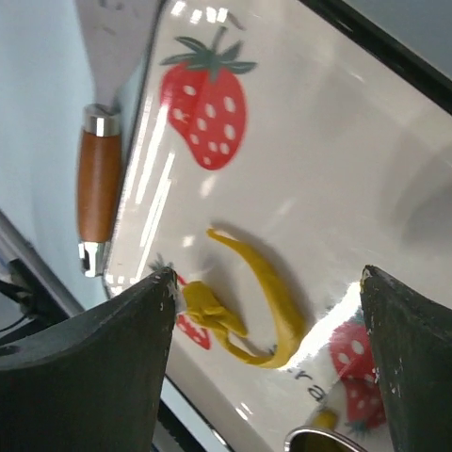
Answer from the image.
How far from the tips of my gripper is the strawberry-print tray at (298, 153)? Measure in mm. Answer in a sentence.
The strawberry-print tray at (298, 153) lies roughly 51 millimetres from the fingertips.

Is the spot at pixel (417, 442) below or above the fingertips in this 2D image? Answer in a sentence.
In the 2D image, the spot at pixel (417, 442) is below the fingertips.

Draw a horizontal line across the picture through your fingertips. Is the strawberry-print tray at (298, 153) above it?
Yes.

